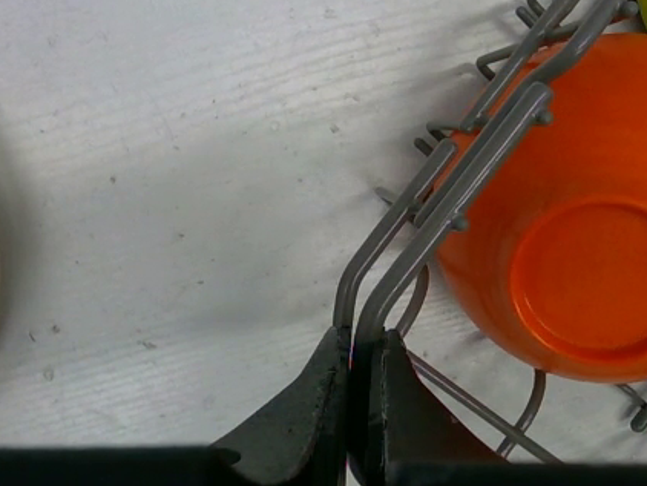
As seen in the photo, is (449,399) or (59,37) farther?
(449,399)

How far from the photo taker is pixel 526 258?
14.4 centimetres

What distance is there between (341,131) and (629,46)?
97 mm

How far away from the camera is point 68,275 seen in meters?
0.211

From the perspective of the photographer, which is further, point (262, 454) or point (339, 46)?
point (339, 46)

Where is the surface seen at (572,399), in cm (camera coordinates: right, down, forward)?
(10.5, 6.6, 23.9)

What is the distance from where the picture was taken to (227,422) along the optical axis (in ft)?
0.737

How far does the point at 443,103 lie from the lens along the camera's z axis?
21.5 centimetres

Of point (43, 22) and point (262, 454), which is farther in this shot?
point (43, 22)

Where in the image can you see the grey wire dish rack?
(506, 111)

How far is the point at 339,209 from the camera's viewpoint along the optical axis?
21.7 cm

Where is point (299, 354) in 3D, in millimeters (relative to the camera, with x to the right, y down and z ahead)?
(-8, 42, 224)

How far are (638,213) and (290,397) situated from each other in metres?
0.090

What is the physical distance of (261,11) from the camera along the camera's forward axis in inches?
8.04

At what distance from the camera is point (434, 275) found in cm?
22.4

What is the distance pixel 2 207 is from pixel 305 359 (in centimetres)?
11.3

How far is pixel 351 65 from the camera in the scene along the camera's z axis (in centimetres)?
21.0

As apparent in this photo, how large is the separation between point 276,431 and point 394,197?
14.0 centimetres
